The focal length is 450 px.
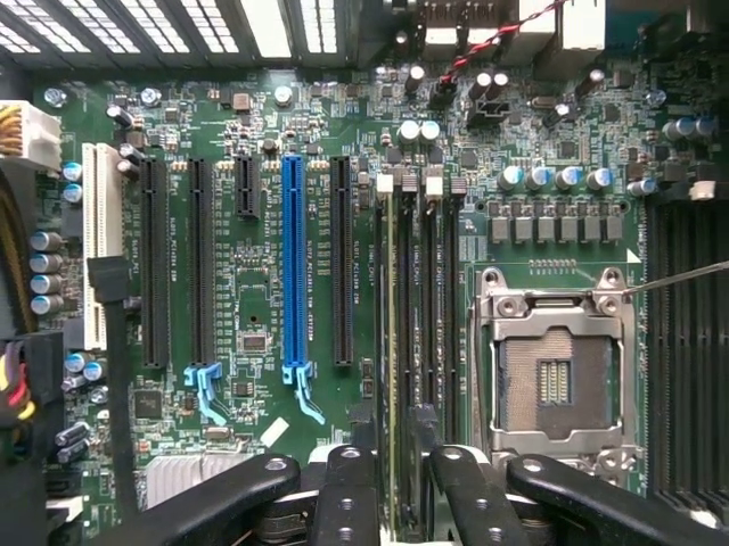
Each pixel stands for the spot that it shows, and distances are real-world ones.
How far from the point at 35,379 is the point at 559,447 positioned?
22.3 centimetres

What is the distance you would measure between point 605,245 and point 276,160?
0.155 m

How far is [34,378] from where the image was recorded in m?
0.177

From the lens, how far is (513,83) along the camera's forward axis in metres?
0.203

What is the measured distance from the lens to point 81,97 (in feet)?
0.647

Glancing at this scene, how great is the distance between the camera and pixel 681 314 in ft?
0.669

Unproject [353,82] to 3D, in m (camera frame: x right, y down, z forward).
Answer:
(-0.004, -0.089, 0.201)

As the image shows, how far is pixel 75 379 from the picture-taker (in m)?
0.187

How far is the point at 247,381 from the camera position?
20.0 centimetres

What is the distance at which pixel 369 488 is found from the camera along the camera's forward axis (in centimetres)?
9.1

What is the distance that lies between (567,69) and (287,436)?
0.202 meters

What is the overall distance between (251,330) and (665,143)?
8.21 inches

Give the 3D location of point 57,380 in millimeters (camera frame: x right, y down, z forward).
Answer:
(-130, 43, 189)

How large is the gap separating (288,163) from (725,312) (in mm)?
210

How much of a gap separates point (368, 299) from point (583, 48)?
13.4 cm

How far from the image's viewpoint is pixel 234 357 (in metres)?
0.200

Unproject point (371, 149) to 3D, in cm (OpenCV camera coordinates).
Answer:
(0.4, -5.8, 20.1)

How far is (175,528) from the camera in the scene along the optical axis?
75 mm
